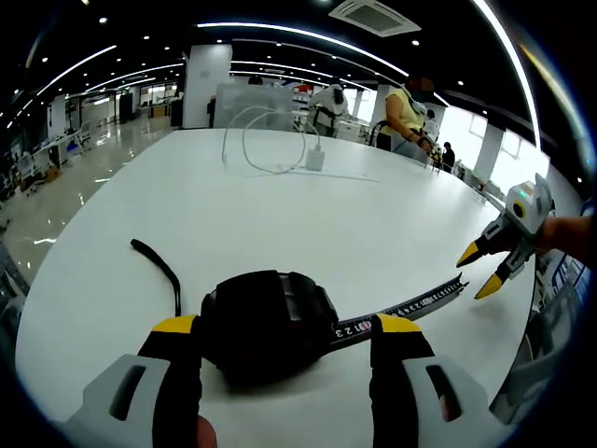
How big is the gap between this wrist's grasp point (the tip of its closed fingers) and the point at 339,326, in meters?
0.070

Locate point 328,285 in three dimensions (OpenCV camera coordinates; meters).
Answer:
(0.040, 0.066, 0.218)

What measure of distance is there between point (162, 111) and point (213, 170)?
223.50 inches

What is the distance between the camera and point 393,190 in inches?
20.96

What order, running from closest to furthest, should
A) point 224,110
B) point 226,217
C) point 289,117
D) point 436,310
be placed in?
point 436,310 → point 226,217 → point 224,110 → point 289,117

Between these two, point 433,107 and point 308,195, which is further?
point 433,107

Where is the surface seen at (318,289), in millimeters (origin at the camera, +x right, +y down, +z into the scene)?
(15, 37, 111)

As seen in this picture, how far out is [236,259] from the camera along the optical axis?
227 mm

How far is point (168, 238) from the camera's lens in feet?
0.762

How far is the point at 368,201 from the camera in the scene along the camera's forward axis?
426 mm

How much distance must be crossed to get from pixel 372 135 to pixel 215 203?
5.121ft

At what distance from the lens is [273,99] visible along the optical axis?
3.268ft

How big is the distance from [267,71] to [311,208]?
692.3cm

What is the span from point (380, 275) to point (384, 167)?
67.5cm

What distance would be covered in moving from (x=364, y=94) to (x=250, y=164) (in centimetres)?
685.5

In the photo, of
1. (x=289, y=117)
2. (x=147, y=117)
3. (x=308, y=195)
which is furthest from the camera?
(x=147, y=117)

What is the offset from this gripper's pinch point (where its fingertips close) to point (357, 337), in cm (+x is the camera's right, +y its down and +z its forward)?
(5.6, 4.4, 4.1)

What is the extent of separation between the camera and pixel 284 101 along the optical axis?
1019mm

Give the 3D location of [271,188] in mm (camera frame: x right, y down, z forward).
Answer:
(-44, -79, 393)

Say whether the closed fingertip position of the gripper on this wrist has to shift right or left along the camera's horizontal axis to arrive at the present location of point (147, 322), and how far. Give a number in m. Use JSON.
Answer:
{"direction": "left", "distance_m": 0.140}

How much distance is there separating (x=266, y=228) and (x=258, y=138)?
62.2 centimetres

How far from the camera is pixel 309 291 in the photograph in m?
0.104

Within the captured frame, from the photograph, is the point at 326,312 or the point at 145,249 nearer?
the point at 326,312

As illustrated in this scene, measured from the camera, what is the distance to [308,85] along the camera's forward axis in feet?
17.239

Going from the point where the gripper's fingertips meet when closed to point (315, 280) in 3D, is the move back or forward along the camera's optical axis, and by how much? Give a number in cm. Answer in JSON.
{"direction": "forward", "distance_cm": 10.5}

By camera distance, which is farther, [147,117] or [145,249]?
[147,117]

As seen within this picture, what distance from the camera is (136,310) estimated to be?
5.41 inches
